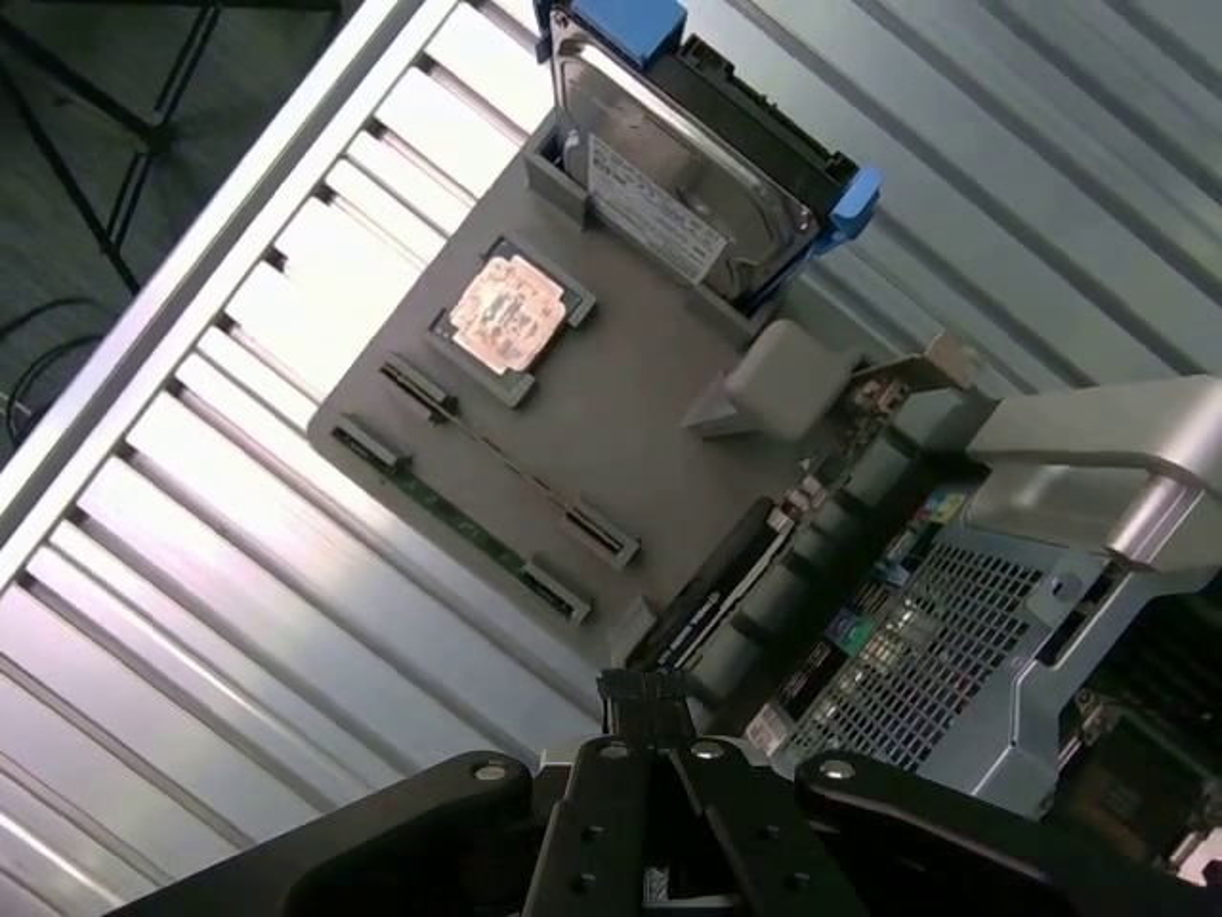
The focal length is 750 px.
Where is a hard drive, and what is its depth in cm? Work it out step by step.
Location: (694, 167)
Edge pixels: (544, 33), (812, 257)
Span in pixels = √((812 - 544)² + (257 - 33)²) = 349 px
Real span ≈ 10.9 cm
Depth = focal length × real span / span in pixels = 750 × 10.9 / 349 = 23.4 cm
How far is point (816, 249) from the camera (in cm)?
23.3
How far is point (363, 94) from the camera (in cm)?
36.4
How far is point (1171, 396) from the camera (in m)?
0.220
